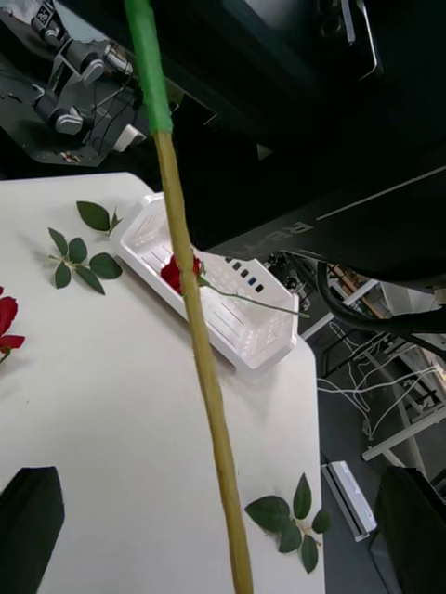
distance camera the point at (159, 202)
Roughly 67.1 cm
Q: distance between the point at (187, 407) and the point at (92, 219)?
Roughly 38.3 cm
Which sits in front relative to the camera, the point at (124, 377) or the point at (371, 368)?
The point at (124, 377)
